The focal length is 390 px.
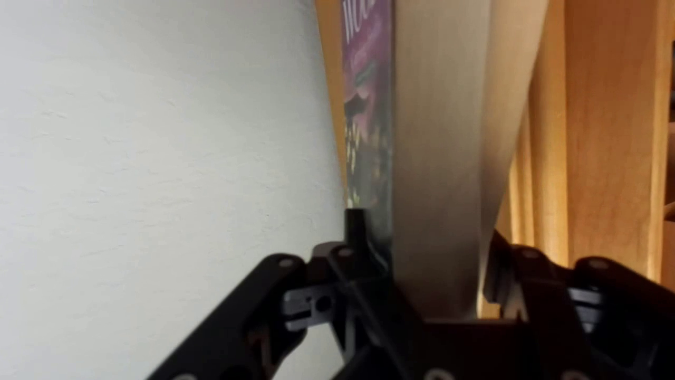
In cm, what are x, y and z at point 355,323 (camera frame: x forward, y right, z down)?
(10.1, 0.4, 3.4)

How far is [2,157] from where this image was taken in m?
0.320

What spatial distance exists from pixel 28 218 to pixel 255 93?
23.2 cm

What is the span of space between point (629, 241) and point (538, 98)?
8.4cm

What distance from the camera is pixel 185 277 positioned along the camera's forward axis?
41.0cm

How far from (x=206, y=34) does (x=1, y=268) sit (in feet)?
0.907

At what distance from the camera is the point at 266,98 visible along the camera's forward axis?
1.354ft

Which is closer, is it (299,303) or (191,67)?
(299,303)

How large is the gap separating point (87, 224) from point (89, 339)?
117mm

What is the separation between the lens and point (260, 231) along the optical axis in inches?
17.24

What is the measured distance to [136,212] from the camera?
0.376 metres

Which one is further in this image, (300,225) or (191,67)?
(300,225)

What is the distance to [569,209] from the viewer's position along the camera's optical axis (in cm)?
20.2

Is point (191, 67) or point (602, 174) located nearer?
point (602, 174)

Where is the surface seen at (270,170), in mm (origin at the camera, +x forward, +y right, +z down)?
(429, -77, -23)

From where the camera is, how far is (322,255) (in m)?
0.130

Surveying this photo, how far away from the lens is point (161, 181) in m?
0.380
